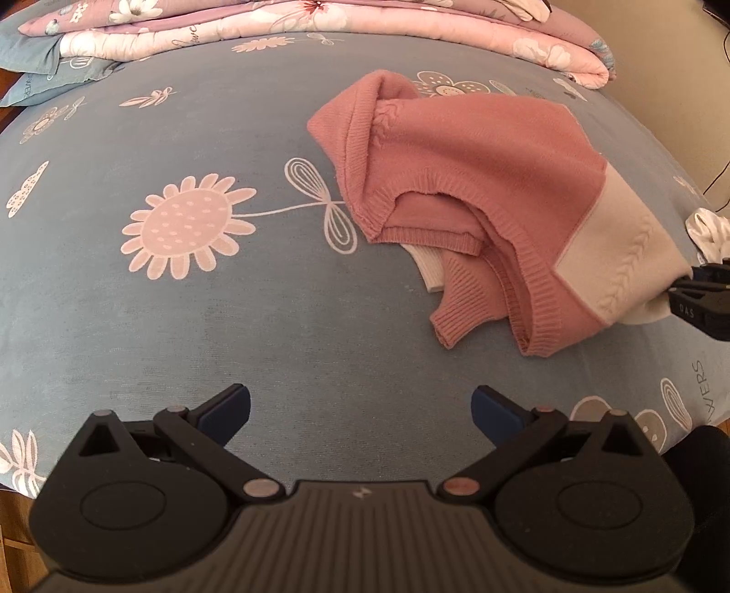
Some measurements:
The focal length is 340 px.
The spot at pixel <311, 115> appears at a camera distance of 40.7 cm.
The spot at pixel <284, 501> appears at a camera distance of 5.5 cm.
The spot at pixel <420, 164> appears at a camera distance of 25.8 cm.
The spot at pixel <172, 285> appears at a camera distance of 26.3 cm.
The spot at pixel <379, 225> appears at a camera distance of 28.2 cm.
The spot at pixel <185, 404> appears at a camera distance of 21.7 cm.
